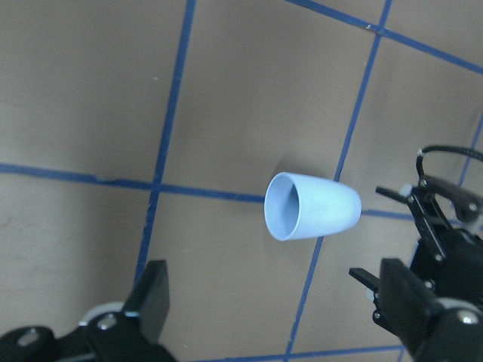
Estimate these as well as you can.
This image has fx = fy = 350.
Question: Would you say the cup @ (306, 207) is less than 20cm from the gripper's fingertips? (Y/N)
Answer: N

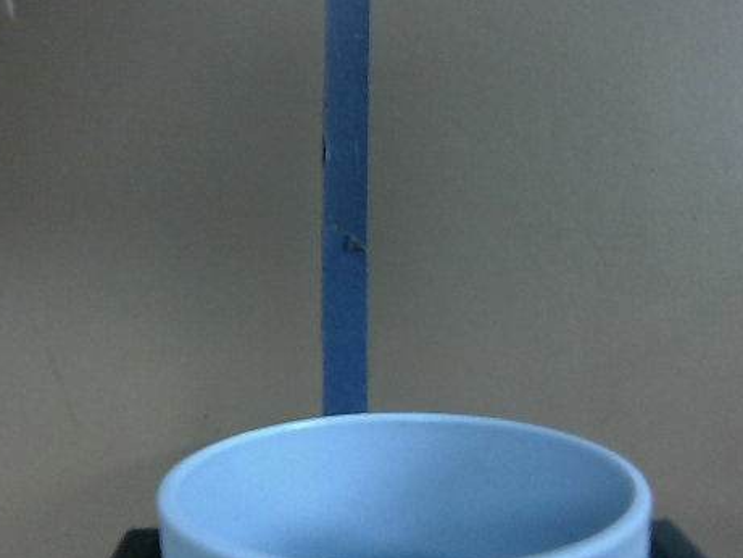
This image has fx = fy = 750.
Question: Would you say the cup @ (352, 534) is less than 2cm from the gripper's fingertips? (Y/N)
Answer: Y

